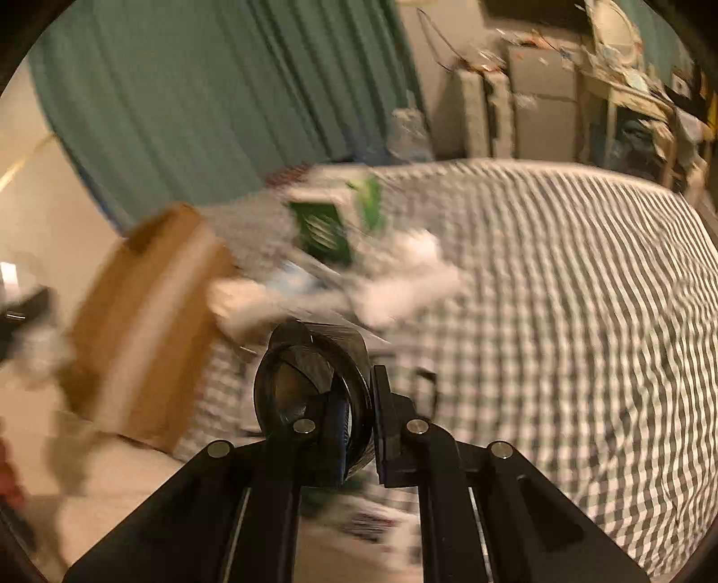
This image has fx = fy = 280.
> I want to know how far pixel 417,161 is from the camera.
About 1.354 meters from the camera.
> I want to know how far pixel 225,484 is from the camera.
About 0.052 meters from the camera.
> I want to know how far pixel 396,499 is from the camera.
About 0.167 meters from the camera.
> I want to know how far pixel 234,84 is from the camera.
About 1.102 meters from the camera.
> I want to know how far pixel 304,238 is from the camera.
About 0.331 meters from the camera.
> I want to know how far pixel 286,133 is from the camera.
About 1.598 meters from the camera.
